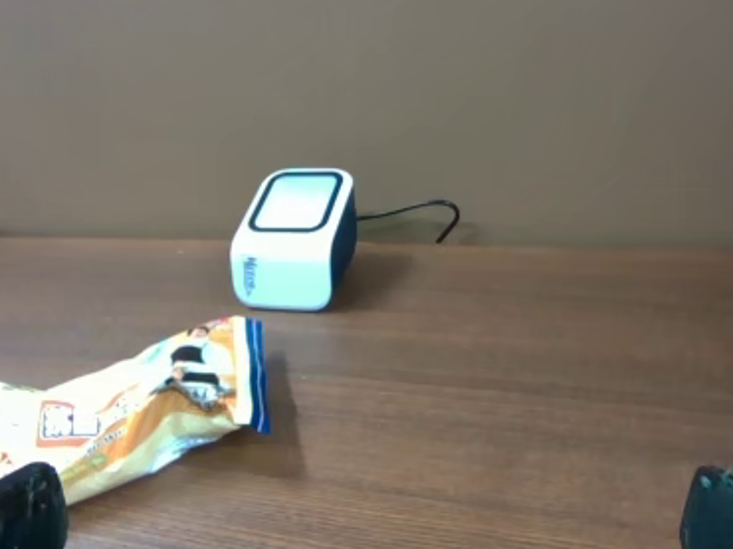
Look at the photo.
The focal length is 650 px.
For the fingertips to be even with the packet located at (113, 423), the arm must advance 22 cm.
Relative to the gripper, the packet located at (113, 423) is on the left.
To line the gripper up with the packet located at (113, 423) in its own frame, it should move 15 cm left and 16 cm down.
